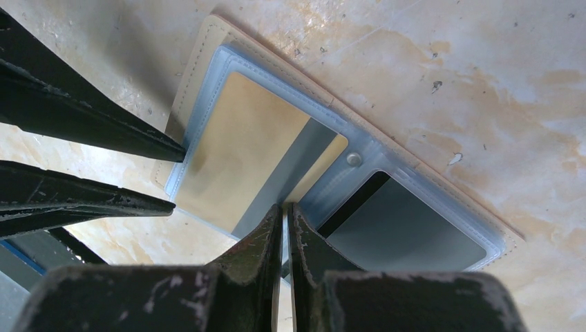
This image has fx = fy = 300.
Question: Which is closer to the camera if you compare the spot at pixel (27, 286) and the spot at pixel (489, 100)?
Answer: The spot at pixel (489, 100).

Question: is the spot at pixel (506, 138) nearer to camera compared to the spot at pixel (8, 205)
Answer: Nope.

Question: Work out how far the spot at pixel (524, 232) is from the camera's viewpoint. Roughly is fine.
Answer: Roughly 122 mm.

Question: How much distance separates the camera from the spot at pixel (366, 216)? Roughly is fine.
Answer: Roughly 127 mm.

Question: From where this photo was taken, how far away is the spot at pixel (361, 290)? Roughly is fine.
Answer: Roughly 32 mm.

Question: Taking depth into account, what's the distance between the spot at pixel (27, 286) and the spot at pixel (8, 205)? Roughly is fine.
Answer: Roughly 300 mm.

